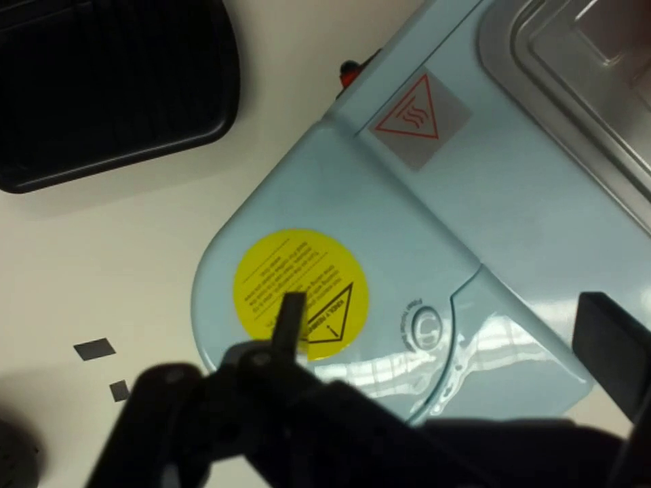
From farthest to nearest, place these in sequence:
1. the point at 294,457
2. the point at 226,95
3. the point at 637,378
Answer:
1. the point at 226,95
2. the point at 637,378
3. the point at 294,457

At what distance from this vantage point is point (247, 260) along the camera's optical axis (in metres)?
0.233

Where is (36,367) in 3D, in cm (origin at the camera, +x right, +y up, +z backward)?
(-29.0, -12.5, -51.0)

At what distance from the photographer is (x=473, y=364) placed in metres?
0.227

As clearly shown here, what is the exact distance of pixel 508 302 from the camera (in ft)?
0.722

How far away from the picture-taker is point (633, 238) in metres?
0.209

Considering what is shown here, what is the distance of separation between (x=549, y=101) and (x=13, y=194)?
0.466m

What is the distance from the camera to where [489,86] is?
0.206 m

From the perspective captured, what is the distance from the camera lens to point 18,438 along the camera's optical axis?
0.513m

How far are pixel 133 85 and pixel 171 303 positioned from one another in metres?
0.197

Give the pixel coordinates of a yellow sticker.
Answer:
(285, 278)

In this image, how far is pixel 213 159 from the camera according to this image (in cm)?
43.8

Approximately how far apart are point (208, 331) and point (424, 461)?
0.186 meters

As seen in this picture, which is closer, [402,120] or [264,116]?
[402,120]

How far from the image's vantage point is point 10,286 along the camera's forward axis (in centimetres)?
49.3

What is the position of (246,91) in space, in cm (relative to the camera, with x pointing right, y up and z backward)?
(-6.6, 12.8, -42.2)

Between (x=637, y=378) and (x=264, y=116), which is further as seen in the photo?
(x=264, y=116)

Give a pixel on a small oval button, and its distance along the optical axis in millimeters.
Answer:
[427,328], 226 millimeters

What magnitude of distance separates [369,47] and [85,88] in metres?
0.239
